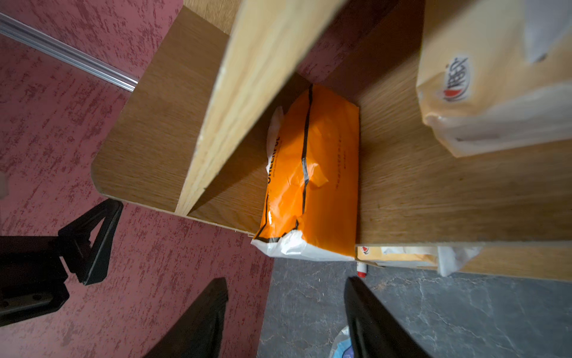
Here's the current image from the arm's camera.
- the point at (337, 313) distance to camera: 38.2 cm
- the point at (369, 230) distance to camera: 17.6 cm
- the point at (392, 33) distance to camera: 22.8 cm
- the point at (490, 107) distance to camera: 9.0 cm
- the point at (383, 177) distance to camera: 17.9 cm
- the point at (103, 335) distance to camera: 48.4 cm
